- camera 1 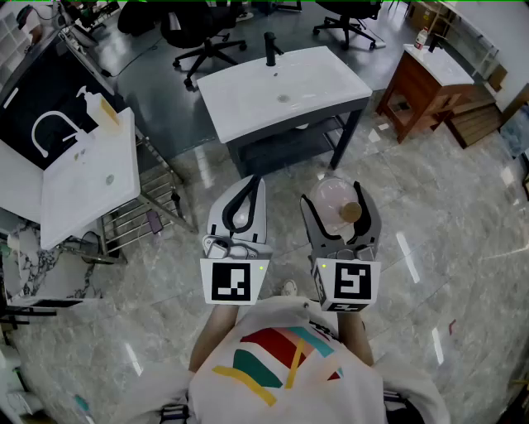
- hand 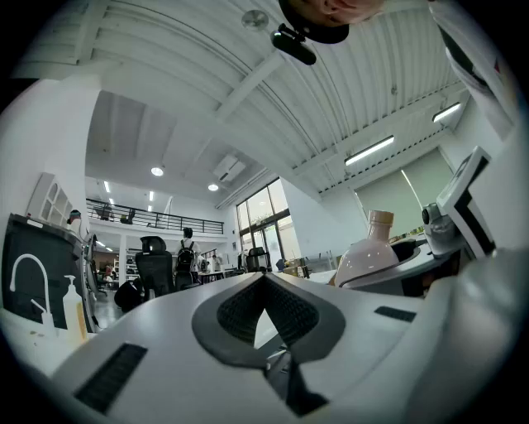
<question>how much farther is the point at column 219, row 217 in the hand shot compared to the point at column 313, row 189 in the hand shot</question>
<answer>The distance from the camera to the point at column 219, row 217 in the hand shot exceeds that to the point at column 313, row 189 in the hand shot by 394 centimetres.</answer>
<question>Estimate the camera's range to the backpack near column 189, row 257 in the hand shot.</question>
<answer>Judging by eye, the backpack near column 189, row 257 in the hand shot is 203 centimetres from the camera.</answer>
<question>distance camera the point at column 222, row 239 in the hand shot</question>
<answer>The distance between the lens and the point at column 222, row 239 in the hand shot is 709 centimetres.</answer>
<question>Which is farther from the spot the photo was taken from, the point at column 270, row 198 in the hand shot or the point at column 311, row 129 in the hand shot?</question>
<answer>Of the pair the point at column 270, row 198 in the hand shot and the point at column 311, row 129 in the hand shot, the one farther out is the point at column 270, row 198 in the hand shot.</answer>
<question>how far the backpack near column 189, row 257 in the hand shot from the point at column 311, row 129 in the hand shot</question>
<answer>Taking depth into account, the backpack near column 189, row 257 in the hand shot and the point at column 311, row 129 in the hand shot are 311 centimetres apart.</answer>
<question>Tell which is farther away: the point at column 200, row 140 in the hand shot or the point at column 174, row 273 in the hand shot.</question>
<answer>When the point at column 200, row 140 in the hand shot and the point at column 174, row 273 in the hand shot are compared by camera distance, the farther is the point at column 200, row 140 in the hand shot.</answer>
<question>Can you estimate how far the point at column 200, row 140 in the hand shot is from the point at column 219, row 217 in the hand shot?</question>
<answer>The actual distance between the point at column 219, row 217 in the hand shot and the point at column 200, row 140 in the hand shot is close to 448 centimetres.</answer>
